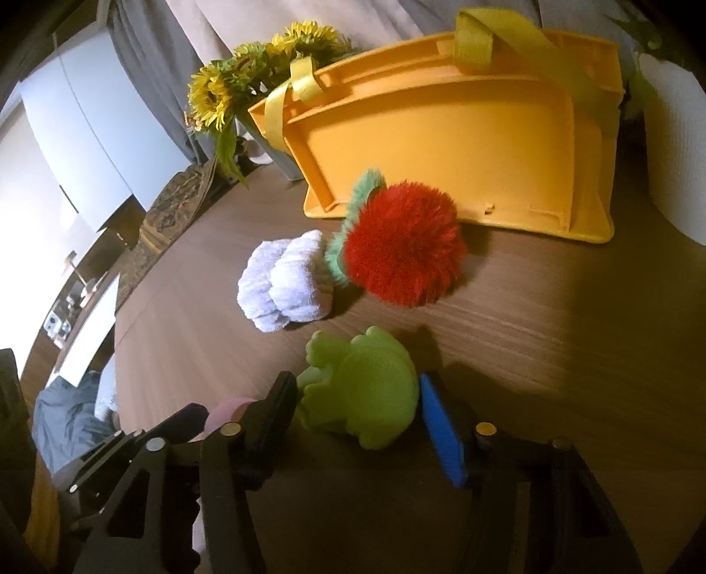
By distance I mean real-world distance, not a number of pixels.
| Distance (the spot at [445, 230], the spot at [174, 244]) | 63.4 centimeters |
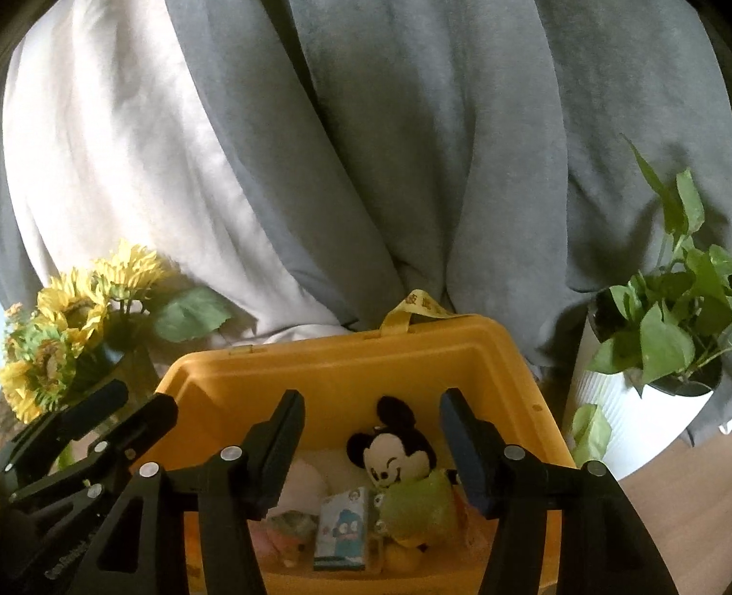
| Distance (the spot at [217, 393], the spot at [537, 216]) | 30.9 centimeters |
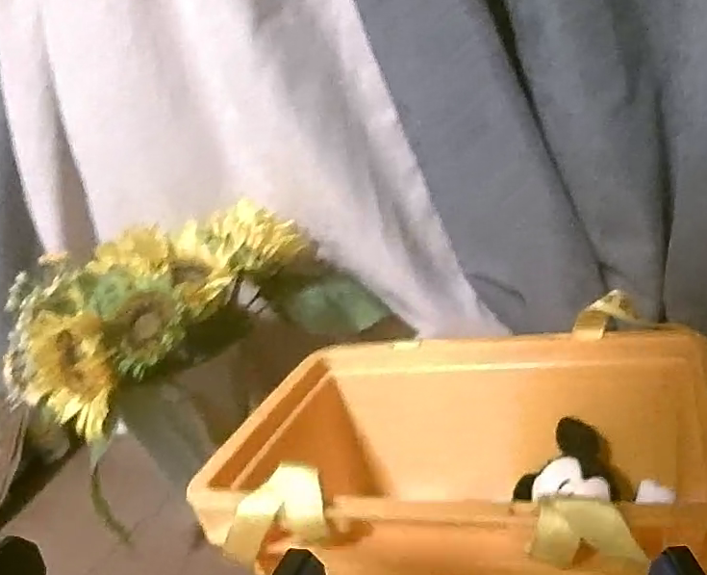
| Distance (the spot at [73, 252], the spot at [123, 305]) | 38.4 centimeters |
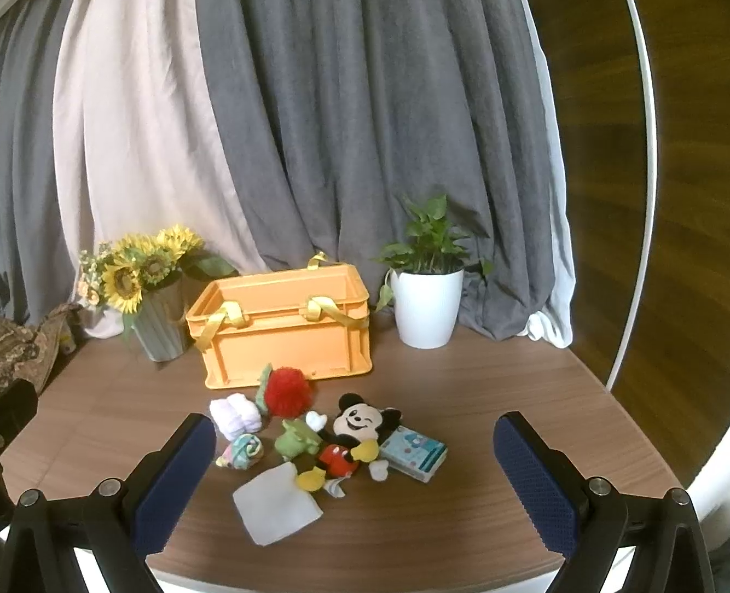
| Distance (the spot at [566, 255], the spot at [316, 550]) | 62.9 centimeters |
